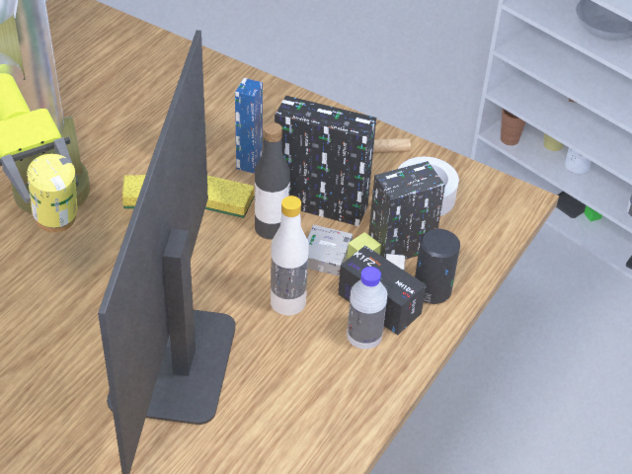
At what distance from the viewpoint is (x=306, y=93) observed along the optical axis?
2.32 meters

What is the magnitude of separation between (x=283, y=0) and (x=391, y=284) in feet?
7.02

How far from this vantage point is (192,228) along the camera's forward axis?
1824 mm

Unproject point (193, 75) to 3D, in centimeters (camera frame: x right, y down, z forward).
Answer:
(-18.0, -23.6, 167.7)

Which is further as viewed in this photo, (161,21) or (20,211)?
(161,21)

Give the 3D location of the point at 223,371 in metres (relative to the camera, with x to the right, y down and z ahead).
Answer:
(-0.145, 0.212, 1.806)

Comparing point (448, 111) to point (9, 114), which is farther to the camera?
point (448, 111)

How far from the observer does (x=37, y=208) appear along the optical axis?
63.62 inches

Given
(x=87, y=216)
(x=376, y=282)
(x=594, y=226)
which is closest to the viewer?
(x=376, y=282)

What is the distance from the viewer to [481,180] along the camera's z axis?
7.074ft

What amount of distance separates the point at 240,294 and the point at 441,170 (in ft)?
1.49

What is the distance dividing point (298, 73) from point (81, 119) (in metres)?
1.39

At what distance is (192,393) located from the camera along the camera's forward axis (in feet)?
5.82

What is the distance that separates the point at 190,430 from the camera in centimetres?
173.9

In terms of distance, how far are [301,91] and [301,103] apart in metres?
0.37

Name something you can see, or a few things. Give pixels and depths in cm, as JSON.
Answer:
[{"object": "box", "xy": [394, 282], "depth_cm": 186.5}]

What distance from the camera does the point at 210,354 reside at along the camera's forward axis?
183.0cm

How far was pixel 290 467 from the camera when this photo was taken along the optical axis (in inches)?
66.89
